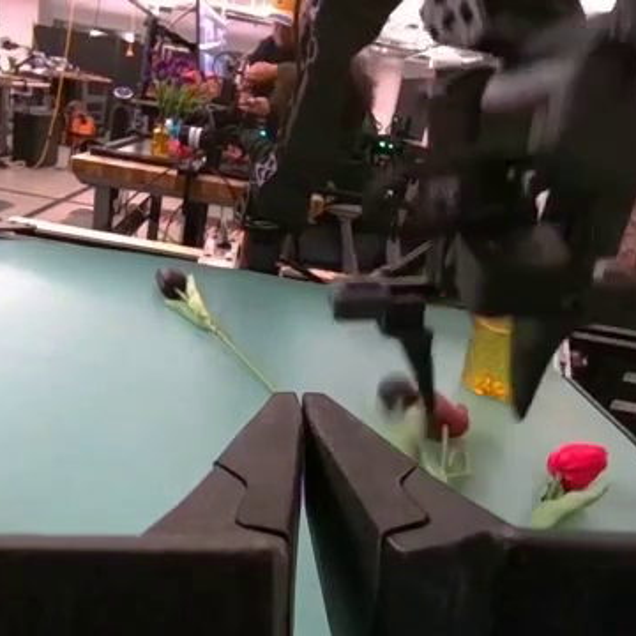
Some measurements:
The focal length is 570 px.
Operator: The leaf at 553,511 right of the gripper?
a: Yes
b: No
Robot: a: Yes
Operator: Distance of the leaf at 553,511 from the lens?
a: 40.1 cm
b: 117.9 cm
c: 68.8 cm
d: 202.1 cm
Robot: a: 40.1 cm
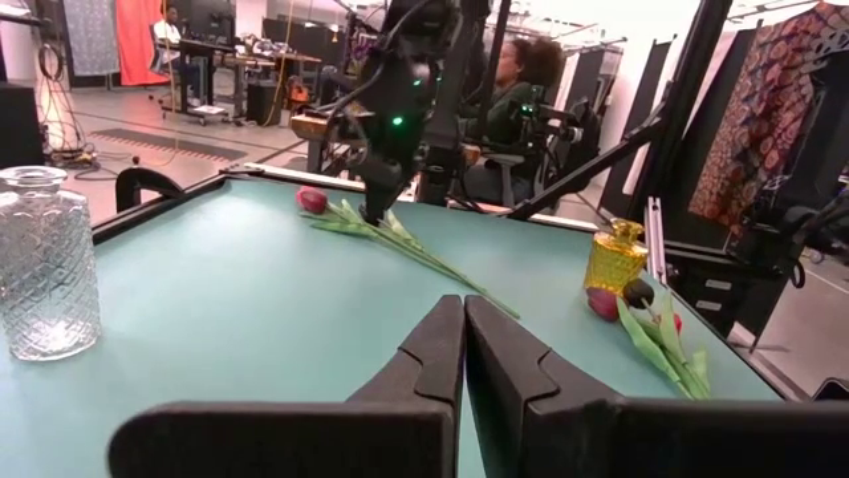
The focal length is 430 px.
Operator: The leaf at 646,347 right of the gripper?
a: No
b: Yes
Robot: b: Yes
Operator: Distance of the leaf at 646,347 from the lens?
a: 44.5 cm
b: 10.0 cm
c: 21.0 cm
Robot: a: 44.5 cm
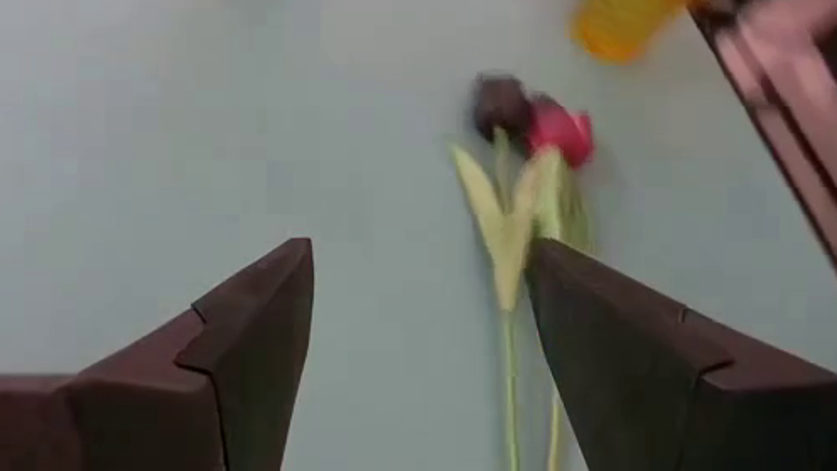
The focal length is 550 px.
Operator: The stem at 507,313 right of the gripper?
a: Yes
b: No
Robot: a: Yes
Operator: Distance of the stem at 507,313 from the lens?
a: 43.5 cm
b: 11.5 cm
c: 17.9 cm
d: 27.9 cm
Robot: d: 27.9 cm
